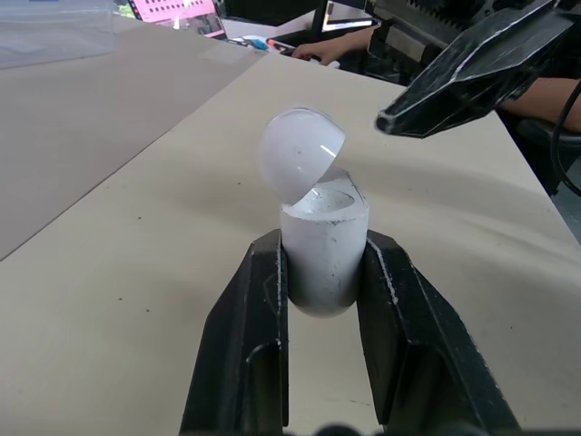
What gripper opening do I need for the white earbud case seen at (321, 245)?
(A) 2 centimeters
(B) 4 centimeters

A

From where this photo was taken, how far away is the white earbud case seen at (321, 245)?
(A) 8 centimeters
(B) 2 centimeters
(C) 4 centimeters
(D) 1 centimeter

A

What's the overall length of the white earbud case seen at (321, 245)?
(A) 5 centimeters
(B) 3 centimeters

A

